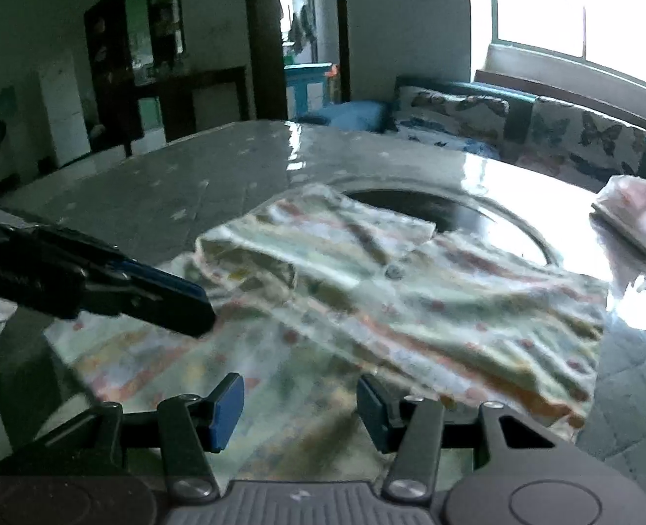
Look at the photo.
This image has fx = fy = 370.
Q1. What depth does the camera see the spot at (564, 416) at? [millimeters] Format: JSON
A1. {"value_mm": 150}

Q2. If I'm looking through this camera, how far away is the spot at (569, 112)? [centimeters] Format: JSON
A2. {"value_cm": 134.1}

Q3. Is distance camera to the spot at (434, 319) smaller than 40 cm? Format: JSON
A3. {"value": true}

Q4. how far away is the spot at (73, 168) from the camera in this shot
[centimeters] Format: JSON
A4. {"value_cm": 356.0}

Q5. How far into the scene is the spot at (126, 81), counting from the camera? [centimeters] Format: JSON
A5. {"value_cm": 371.2}

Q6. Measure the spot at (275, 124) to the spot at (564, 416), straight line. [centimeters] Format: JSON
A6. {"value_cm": 78.5}

